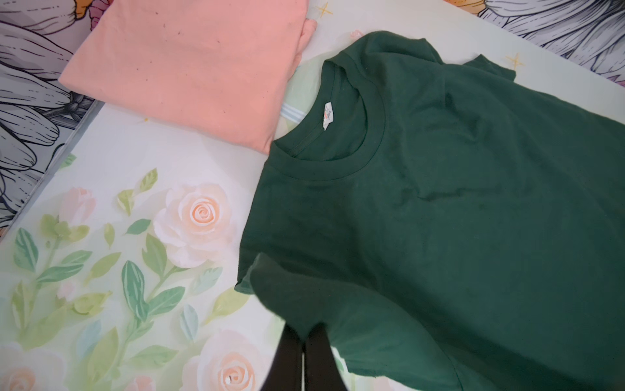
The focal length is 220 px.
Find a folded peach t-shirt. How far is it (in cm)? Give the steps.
Location: (189, 67)
Edges: (101, 18), (290, 78)
Span in the image = sqrt((290 - 101)^2 + (78 - 18)^2) = 198 px
True span: about 25.4 cm
Distance from the camera = focal length * true span / span in the image = 220 * 25.4 / 198 = 28.2 cm
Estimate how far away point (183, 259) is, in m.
0.257
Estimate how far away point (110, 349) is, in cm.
23.2
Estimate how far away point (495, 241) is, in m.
0.291
